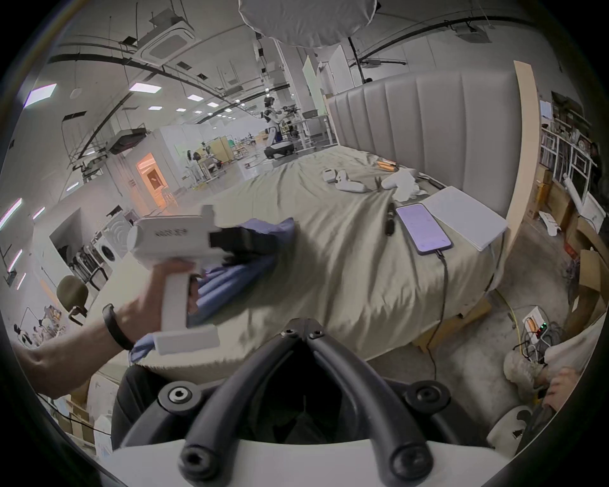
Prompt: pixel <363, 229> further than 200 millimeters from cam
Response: yes

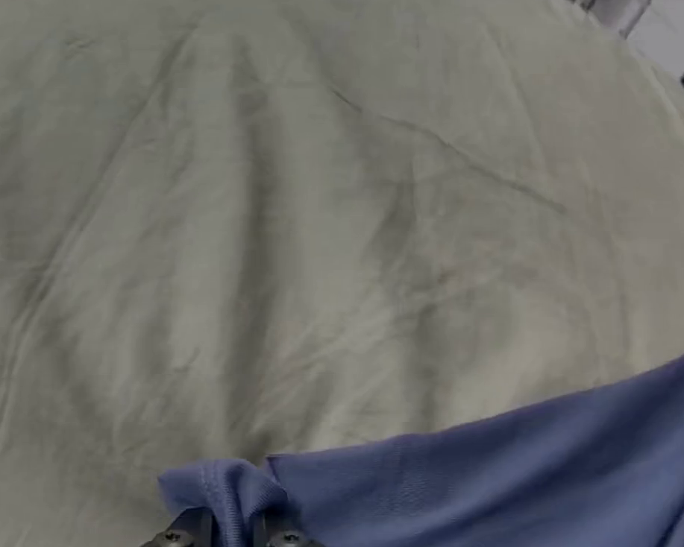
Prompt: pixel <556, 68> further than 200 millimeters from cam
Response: yes

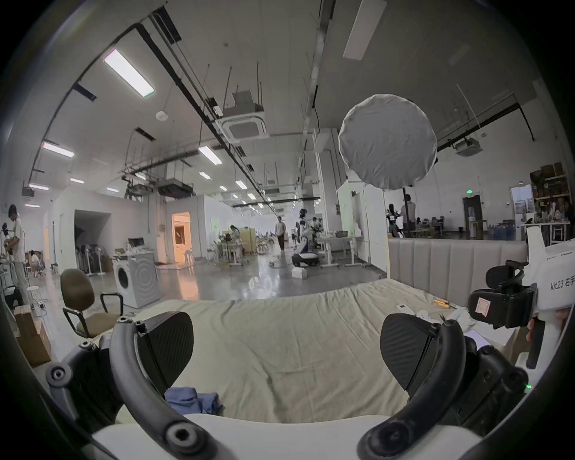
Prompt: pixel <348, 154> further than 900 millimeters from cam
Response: yes

